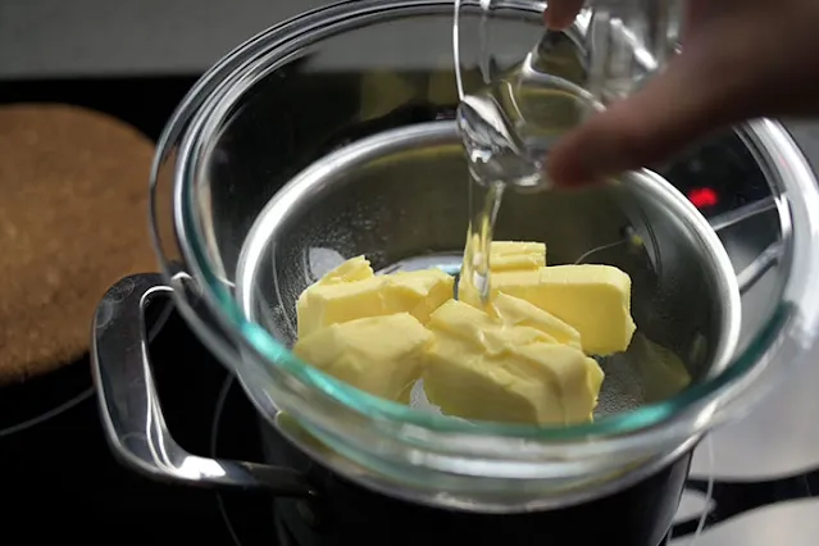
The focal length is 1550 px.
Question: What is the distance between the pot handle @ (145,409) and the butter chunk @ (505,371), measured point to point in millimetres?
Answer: 120 mm.

